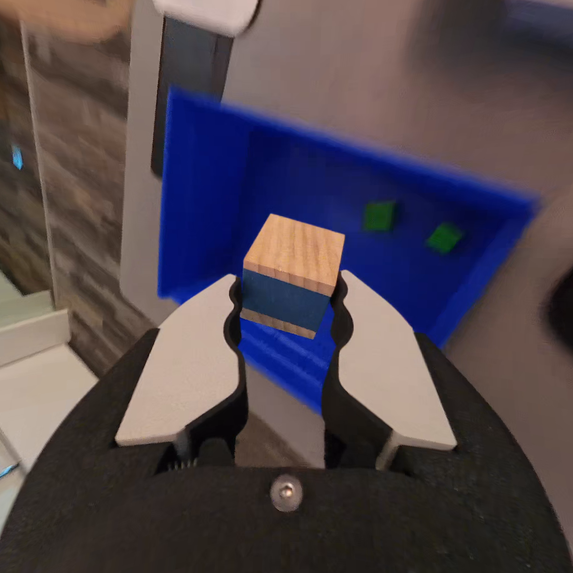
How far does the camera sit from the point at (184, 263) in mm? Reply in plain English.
I'd say 346 millimetres.
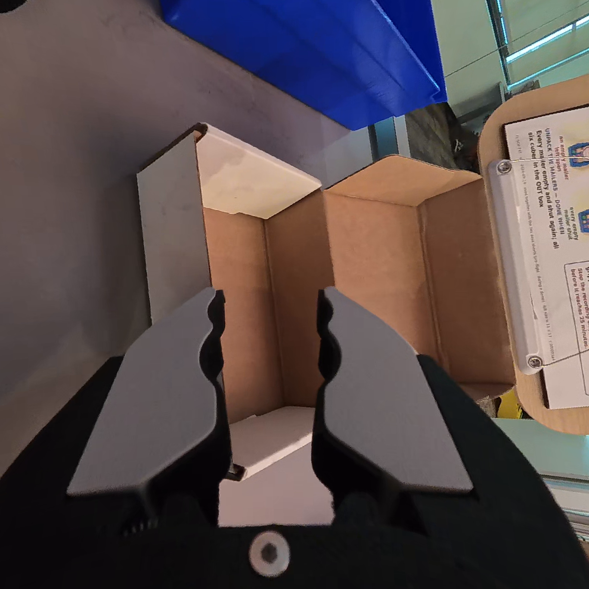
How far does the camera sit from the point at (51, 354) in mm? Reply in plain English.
I'd say 139 millimetres.
